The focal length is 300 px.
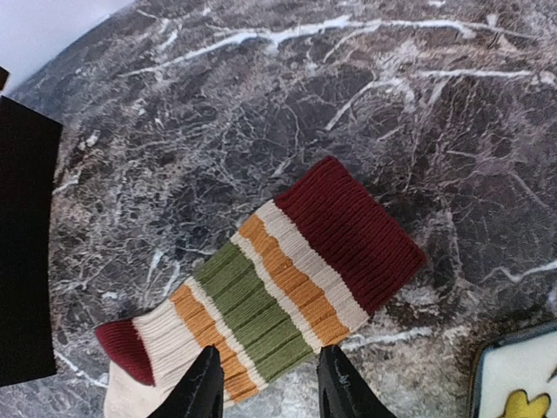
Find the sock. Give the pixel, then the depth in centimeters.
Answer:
(278, 270), 14.4 centimeters

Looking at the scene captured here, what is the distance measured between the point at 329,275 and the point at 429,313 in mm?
56

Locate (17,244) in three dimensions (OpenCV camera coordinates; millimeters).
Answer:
(-210, 29, 185)

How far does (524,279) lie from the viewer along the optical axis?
114 mm

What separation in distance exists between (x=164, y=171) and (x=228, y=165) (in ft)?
0.15

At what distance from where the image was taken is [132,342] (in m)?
0.16

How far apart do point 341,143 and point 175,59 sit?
147 millimetres

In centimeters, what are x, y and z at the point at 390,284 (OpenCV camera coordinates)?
(5.5, 3.4, 12.6)

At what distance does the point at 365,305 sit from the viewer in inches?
5.05

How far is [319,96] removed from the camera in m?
0.17

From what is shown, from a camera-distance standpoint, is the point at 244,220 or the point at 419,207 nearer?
the point at 419,207

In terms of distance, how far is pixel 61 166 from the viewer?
0.748 feet

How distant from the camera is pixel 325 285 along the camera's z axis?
138 millimetres

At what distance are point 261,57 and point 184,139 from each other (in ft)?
0.24

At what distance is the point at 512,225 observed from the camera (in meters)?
0.12

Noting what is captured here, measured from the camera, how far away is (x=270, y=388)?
144 mm

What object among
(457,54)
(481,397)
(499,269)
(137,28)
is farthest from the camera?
(137,28)

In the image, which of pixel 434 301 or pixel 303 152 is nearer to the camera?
pixel 434 301
